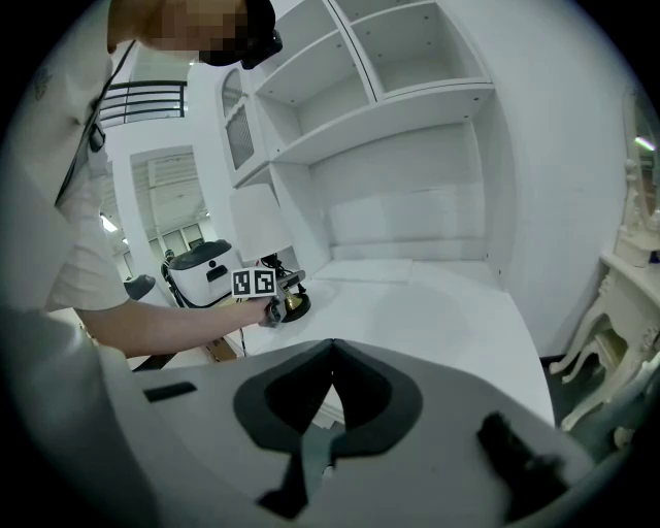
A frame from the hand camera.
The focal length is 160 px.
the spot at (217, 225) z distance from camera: 148.5 cm.
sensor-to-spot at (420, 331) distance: 30.4 cm.
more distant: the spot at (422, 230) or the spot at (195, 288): The spot at (195, 288).
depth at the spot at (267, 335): 40.6 cm.
